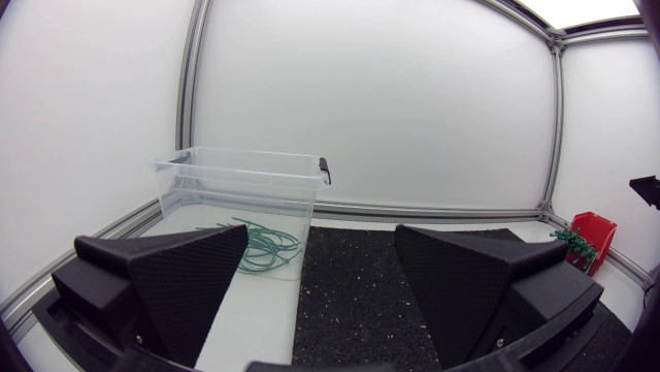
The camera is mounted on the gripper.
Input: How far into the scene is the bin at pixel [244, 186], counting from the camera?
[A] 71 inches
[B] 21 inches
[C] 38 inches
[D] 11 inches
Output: D
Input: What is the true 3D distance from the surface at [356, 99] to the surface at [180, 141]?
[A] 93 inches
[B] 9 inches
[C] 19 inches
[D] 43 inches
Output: C
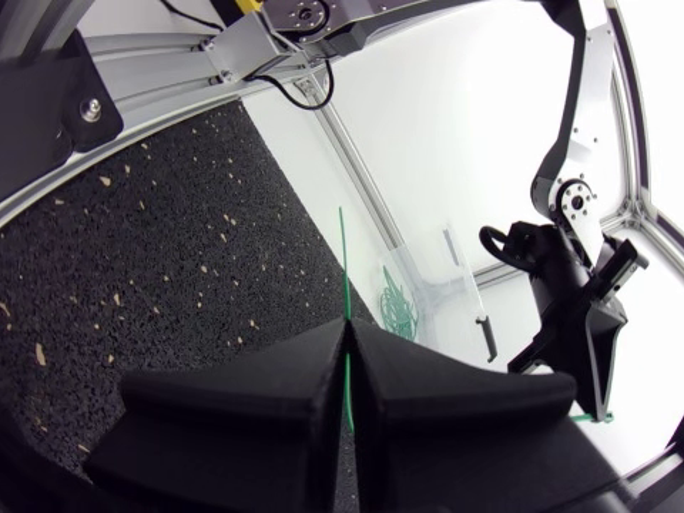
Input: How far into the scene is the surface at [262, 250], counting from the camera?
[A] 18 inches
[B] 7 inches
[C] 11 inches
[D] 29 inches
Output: C
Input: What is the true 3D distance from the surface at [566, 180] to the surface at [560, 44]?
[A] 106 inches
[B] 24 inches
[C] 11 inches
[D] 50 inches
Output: B
